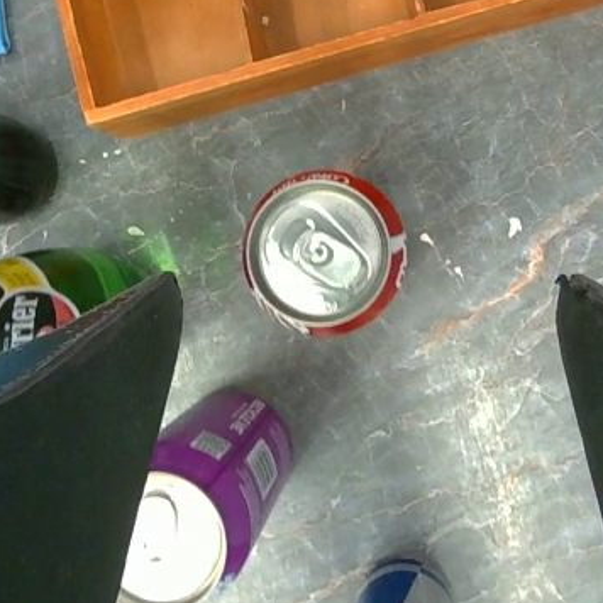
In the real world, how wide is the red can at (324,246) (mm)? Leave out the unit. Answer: 61
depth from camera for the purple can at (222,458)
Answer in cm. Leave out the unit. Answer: 26.4
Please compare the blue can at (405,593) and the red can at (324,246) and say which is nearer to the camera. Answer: red can
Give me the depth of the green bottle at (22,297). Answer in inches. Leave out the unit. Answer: 9.6
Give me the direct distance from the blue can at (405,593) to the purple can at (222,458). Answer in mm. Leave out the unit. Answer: 120
